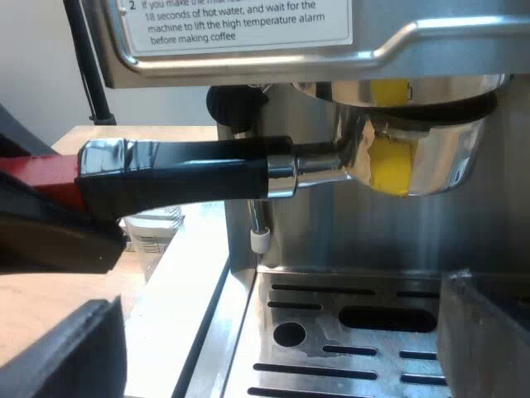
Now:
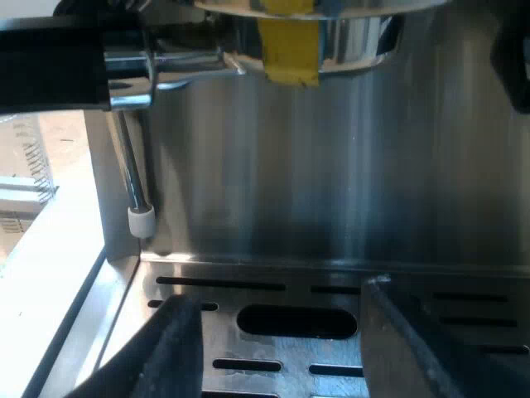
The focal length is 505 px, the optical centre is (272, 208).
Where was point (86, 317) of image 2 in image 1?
[221, 315]
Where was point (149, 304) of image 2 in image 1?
[269, 305]
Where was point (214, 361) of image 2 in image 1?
[324, 347]
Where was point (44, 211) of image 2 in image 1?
[176, 236]
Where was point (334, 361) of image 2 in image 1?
[419, 349]
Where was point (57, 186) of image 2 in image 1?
[184, 216]
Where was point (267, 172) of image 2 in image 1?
[358, 200]
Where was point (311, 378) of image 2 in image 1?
[402, 360]
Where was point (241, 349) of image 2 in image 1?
[344, 338]
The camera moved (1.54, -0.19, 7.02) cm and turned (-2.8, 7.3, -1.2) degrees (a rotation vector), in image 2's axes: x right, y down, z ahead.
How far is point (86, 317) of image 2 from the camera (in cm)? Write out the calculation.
Match in image 1: (221, 315)
Lens distortion: small
With the camera's turn undone = (221, 315) rotated by (2.8, -7.3, 1.2) degrees = (154, 290)
Shift in x = 154 - 86 = 68 px
Pixels from centre = 154 - 272 = -118 px
Depth = (focal length · move right - pixels from centre · move ahead) / shift = (505 · 1.54 - (-118) · 7.02) / 68 = (777.7 - (-828.36)) / 68 = 1606.06 / 68 = 23.6 cm
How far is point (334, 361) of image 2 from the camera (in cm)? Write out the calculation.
Match in image 1: (419, 349)
Lens distortion: small
With the camera's turn undone = (419, 349) rotated by (2.8, -7.3, 1.2) degrees = (347, 321)
Shift in y = 321 - 361 = -40 px
Pixels from centre = 321 - 208 = 113 px
Depth = (focal length · move down - pixels from centre · move ahead) / shift = (505 · (-0.19) - 113 · 7.02) / (-40) = (-95.95 - 793.26) / (-40) = -889.21 / (-40) = 22.2 cm
